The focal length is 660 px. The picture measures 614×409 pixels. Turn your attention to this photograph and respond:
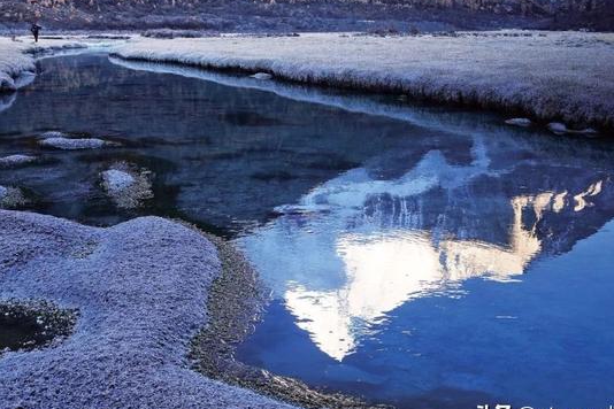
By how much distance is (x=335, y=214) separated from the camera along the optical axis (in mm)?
15839

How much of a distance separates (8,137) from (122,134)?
165 inches

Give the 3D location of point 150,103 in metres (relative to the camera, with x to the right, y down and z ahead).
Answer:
(-8.25, -5.29, 34.52)

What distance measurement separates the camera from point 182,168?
20661 millimetres

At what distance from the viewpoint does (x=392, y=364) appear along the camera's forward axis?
8.80 metres

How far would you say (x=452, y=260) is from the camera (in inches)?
506

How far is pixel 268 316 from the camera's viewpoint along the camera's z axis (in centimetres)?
1021

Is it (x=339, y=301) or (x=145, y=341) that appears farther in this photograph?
(x=339, y=301)

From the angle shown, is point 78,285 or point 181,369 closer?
point 181,369

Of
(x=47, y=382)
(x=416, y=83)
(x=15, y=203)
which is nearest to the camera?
(x=47, y=382)

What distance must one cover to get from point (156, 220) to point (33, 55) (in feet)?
203

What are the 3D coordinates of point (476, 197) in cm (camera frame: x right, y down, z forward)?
(450, -20, 1743)

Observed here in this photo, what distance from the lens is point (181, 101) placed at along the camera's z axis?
35.6m

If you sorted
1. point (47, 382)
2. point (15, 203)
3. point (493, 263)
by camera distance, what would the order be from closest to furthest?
point (47, 382)
point (493, 263)
point (15, 203)

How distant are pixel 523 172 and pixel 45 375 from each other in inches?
633

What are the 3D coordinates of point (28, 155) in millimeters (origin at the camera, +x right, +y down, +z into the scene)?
(-9285, -1629, 21916)

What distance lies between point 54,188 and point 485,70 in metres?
27.5

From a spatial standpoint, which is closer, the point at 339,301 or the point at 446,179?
the point at 339,301

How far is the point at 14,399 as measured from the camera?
7.07 meters

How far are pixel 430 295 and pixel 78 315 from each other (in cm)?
562

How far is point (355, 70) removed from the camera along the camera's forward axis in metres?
41.9

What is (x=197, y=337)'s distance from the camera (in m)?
9.16

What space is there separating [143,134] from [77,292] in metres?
16.7
